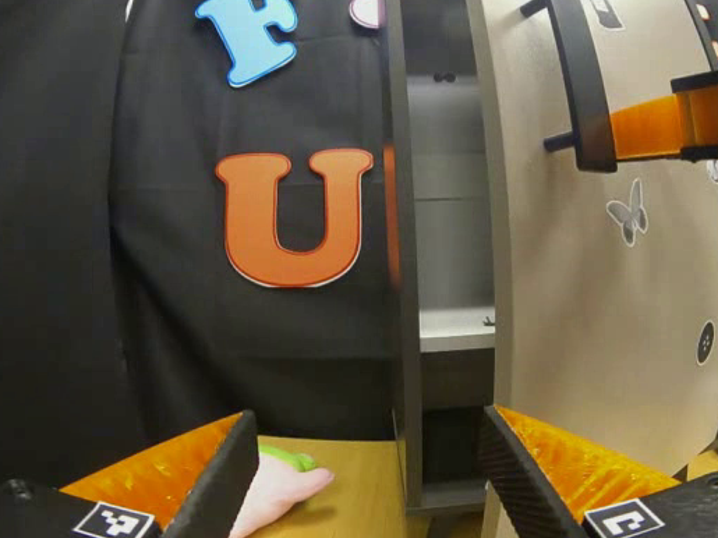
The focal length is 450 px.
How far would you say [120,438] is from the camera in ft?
2.471

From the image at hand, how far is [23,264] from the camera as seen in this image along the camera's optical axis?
1.950 feet

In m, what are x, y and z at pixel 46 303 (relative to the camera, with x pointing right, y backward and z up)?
(-0.540, -0.637, -0.084)

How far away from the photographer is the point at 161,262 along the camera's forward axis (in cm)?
80.4

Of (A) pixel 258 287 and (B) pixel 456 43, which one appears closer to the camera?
(B) pixel 456 43

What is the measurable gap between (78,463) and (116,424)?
131 millimetres

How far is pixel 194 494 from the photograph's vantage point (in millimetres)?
93

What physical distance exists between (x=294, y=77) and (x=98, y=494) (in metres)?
0.873

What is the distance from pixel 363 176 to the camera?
778 millimetres

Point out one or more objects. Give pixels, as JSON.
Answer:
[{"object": "black bar handle", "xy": [575, 63]}]

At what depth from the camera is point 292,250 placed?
31.27 inches

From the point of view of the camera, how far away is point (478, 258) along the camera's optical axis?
0.630 meters

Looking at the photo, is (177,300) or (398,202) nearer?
(398,202)

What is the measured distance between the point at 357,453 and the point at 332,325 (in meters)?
0.265

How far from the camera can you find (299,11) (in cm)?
79.9

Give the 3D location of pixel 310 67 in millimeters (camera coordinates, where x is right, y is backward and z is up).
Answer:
(-102, -800, 452)

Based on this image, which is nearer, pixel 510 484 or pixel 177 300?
pixel 510 484

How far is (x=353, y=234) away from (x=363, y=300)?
131 mm
